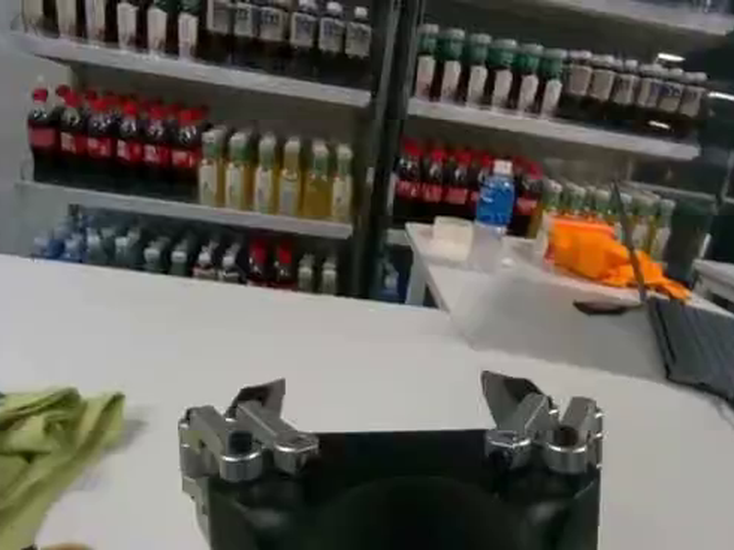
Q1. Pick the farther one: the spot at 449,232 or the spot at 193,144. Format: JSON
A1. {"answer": "spot at 193,144"}

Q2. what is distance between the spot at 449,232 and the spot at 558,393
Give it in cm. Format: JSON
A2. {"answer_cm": 64.6}

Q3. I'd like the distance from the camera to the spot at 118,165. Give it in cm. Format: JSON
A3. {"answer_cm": 134.2}

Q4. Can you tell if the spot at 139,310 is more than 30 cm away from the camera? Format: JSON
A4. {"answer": true}

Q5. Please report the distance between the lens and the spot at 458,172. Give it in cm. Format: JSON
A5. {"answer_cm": 141.2}

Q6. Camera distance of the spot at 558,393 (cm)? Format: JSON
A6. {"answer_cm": 52.8}

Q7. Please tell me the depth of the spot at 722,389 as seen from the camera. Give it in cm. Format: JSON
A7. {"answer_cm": 57.4}

